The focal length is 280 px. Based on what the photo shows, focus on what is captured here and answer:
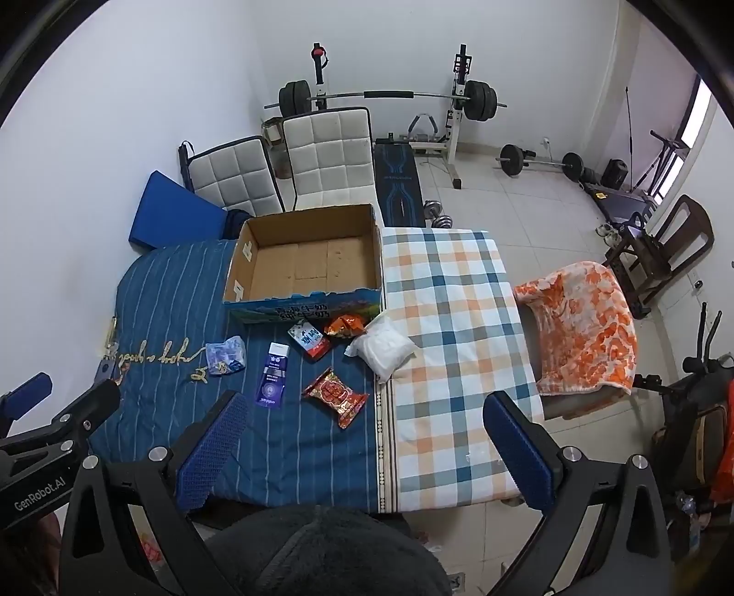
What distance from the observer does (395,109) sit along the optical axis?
1831 millimetres

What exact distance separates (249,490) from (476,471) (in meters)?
0.455

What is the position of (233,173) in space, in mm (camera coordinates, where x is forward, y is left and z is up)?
(1045, 574, 606)

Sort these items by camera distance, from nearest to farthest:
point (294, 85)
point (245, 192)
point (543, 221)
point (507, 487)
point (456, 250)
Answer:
point (507, 487), point (456, 250), point (245, 192), point (294, 85), point (543, 221)

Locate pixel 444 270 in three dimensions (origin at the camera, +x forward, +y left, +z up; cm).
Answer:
(68.4, -20.1, 10.1)

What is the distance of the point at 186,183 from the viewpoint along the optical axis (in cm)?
98.6

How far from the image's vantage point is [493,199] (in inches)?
73.91

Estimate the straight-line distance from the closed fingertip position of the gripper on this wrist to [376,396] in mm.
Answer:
445

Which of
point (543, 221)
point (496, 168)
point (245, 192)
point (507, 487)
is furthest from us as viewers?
point (496, 168)

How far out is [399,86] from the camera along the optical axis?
1662 millimetres

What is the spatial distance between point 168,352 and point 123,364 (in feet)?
0.606

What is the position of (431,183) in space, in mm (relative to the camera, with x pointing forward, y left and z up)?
(1971, -517, 976)

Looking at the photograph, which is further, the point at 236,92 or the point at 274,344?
the point at 236,92

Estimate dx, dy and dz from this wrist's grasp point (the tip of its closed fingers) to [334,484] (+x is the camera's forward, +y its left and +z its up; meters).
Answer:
(0.336, 0.058, -0.295)

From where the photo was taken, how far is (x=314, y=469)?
0.482 metres

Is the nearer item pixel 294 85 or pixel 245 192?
pixel 245 192

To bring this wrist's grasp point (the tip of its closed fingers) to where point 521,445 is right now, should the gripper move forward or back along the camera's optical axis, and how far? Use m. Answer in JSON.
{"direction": "back", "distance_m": 0.050}

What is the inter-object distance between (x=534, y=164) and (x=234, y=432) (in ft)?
10.099

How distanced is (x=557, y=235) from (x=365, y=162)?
1507mm

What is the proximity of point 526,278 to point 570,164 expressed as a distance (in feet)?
5.630

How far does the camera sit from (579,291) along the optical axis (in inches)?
23.90

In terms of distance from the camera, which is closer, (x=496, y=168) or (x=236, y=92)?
(x=236, y=92)

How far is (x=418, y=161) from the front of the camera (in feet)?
6.989

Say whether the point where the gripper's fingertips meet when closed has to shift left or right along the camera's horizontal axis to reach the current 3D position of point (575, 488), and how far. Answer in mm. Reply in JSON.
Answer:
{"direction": "right", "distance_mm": 59}

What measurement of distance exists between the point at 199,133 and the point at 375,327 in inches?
52.02

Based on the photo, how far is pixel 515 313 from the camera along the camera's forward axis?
0.614m

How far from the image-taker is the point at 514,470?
0.266ft
